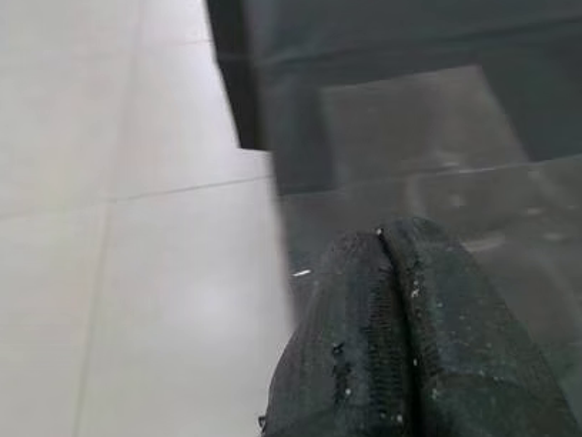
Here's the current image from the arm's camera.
- Depth of the spot at (400,409) from the viewer?
Options: 1.9 cm | 2.8 cm | 6.0 cm | 4.1 cm
- 6.0 cm
- Is the spot at (70,260) farther from the camera than the spot at (360,270), or is it the other way around?
Options: the spot at (360,270) | the spot at (70,260)
- the spot at (70,260)
- Depth order question: does the spot at (87,302) come after the spot at (422,434) going away from the camera?
Options: No | Yes
- Yes
- How far are the spot at (87,302) and the spot at (70,260) from each other?
Options: 2.7 cm | 9.6 cm | 18.1 cm | 5.1 cm
- 9.6 cm
- What's the distance to the spot at (94,290) from the camera position?
Options: 97.8 cm | 157.5 cm
- 97.8 cm
- The spot at (69,359) — depth?
Options: 90.8 cm | 64.4 cm | 128.1 cm
- 90.8 cm
- Report the point-to-point distance between the spot at (94,290) and the spot at (69,359).
Options: 48.3 cm | 23.7 cm | 11.6 cm
- 11.6 cm
